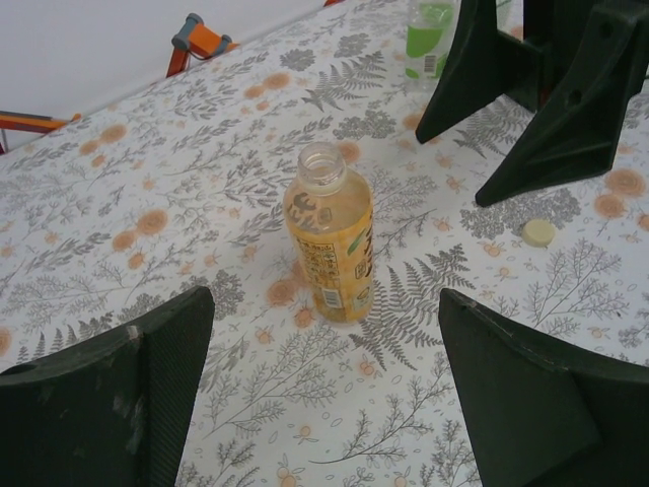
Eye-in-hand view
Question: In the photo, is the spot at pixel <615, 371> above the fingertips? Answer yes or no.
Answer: no

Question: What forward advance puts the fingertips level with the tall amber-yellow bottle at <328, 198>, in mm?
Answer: around 97 millimetres

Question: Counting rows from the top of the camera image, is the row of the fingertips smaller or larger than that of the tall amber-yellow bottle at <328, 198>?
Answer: larger

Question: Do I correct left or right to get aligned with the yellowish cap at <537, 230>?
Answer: right

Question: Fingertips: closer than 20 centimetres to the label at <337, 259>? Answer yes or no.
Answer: yes

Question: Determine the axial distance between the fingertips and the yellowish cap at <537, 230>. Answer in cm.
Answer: around 20.0 centimetres

